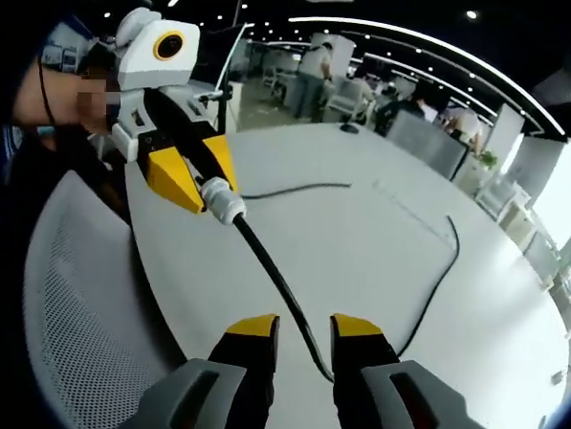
Prompt: What's the depth of the spot at (303, 78) in this frame in mm? Digits only.
Response: 3013

Prompt: What depth would a depth sensor at the camera report for the gland at (222, 198) in mm? Digits only.
Response: 115

Prompt: Depth of the spot at (319, 233) from the viewer in mm? Digits only.
Response: 365

Prompt: Which is farther out, the spot at (153, 145) or the spot at (437, 292)?
Response: spot at (437, 292)

Prompt: Between the spot at (371, 216) and the spot at (320, 144), which is at greater depth?
Response: spot at (320, 144)

Prompt: Tell me the distance between the camera and the spot at (207, 202). In mm, please. Digits only.
Response: 117

